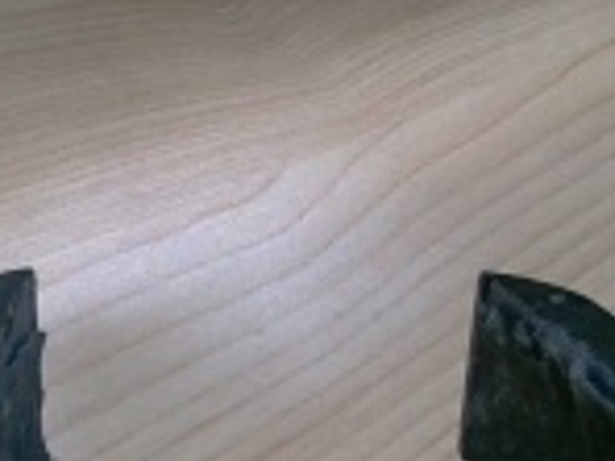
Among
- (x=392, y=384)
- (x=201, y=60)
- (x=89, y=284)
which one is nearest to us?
(x=89, y=284)

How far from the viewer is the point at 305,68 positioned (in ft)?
0.747

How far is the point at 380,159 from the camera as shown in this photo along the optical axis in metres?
0.222

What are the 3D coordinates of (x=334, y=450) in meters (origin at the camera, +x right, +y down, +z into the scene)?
(0.005, 0.043, 0.173)

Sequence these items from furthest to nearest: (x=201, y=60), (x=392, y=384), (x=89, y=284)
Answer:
(x=201, y=60)
(x=392, y=384)
(x=89, y=284)

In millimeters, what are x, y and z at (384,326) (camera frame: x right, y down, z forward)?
(16, 21, 196)

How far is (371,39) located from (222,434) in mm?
123

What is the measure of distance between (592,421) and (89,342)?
0.102 m

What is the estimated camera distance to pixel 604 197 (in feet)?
0.832

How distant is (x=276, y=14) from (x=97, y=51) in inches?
2.08

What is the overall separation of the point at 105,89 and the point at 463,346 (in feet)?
0.315

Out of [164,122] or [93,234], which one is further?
[164,122]

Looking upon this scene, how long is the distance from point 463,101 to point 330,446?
0.365ft

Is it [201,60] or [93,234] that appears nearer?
[93,234]

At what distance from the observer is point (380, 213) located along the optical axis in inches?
8.38

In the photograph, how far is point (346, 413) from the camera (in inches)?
7.07

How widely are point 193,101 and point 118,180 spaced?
31 millimetres

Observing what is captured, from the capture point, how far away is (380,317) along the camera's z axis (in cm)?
19.6

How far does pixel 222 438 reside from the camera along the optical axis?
0.163 metres

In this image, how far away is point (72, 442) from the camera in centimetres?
14.9

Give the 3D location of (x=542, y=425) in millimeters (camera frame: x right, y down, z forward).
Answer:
(22, 19, 90)

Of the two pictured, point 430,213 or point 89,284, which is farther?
point 430,213

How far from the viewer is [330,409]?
0.178 meters
